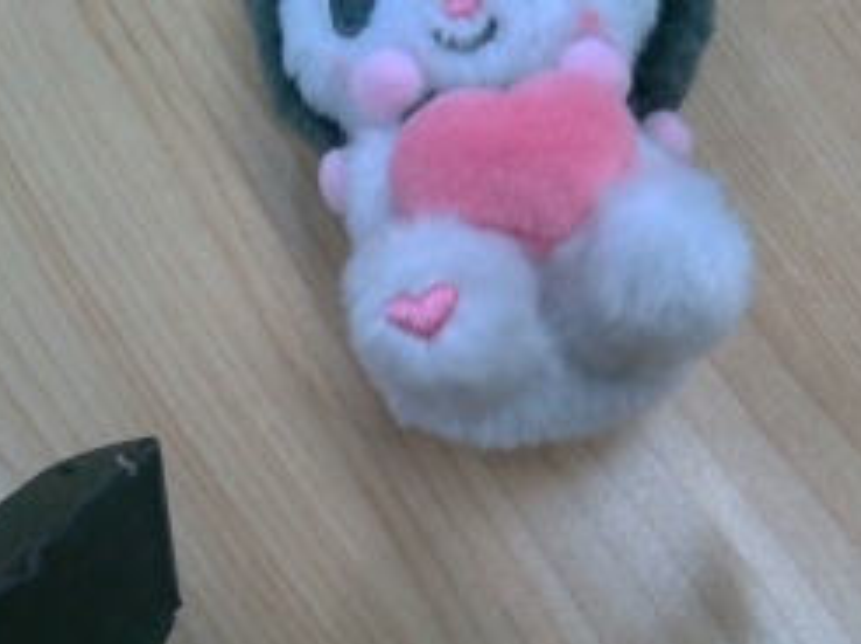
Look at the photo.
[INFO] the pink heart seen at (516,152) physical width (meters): 0.03
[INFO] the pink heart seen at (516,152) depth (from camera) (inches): 4
